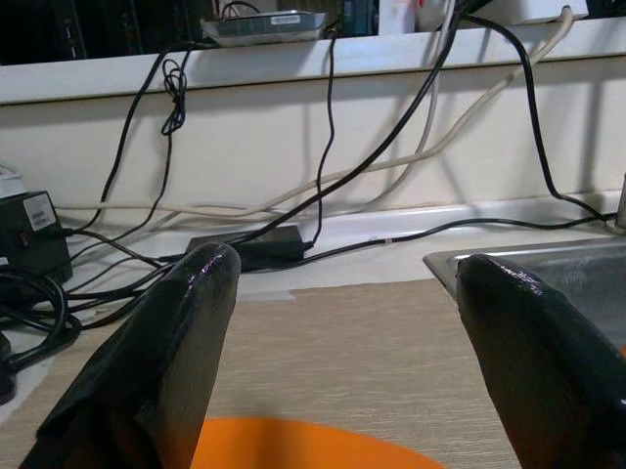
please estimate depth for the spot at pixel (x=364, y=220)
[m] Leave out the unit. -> 0.506
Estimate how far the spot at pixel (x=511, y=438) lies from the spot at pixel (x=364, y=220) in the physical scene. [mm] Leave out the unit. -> 432
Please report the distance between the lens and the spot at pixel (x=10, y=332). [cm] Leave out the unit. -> 34.1
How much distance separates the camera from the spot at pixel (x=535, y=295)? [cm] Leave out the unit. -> 7.3
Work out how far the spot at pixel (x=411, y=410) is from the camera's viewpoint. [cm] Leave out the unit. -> 23.2
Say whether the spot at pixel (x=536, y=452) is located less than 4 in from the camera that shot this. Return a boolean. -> true
